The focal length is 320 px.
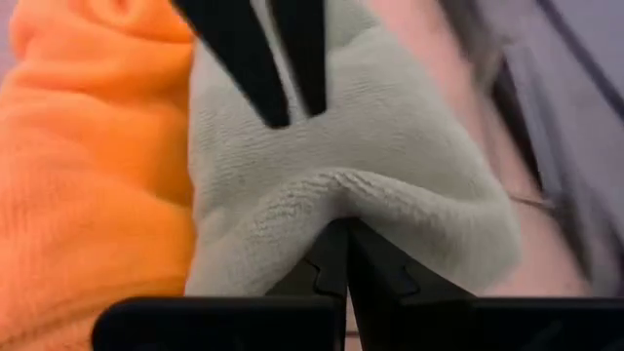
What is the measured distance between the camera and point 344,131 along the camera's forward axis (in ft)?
0.36

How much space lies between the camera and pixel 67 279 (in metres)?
0.10

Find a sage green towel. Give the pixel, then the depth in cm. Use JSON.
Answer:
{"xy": [409, 146], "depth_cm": 10.8}

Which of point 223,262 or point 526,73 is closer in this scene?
point 223,262

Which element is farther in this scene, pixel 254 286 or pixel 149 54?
pixel 149 54

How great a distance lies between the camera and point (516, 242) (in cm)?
11.2

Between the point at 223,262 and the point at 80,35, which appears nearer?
the point at 223,262

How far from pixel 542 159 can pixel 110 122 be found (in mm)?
259

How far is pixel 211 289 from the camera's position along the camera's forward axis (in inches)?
3.51

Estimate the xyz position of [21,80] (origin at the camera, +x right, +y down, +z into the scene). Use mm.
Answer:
(-124, -41, 132)

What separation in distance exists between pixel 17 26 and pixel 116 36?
0.04 meters

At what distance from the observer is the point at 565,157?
0.689 feet

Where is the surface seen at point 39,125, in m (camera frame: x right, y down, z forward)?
(-0.105, -0.020, 0.120)

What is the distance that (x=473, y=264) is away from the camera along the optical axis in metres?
0.10

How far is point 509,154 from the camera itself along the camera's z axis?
0.22 meters

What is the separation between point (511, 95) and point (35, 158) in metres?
0.29

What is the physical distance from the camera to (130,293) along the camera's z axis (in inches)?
4.22

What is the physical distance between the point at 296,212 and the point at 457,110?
0.19 m
